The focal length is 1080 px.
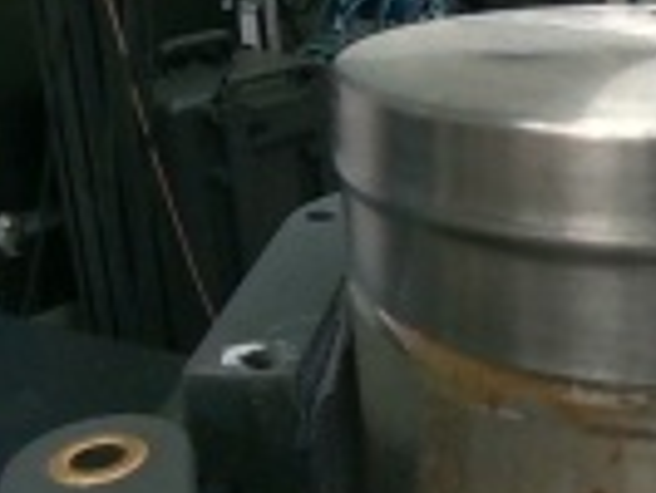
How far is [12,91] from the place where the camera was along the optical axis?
1995 millimetres

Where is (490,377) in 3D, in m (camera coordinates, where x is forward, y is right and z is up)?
(0.064, 0.010, -0.008)

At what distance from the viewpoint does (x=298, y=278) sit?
0.296ft

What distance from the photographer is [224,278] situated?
1.95m

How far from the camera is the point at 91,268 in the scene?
1.34 meters

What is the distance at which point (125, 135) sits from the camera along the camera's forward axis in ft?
4.21

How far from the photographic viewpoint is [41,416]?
26.4 centimetres

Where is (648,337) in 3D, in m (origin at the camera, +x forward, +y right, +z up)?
(0.058, 0.018, -0.005)

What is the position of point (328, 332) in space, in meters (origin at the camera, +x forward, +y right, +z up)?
(0.083, 0.000, -0.006)

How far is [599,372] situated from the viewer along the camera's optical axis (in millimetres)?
59

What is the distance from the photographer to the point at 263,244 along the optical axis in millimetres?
1972

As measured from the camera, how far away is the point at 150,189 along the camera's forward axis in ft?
4.38
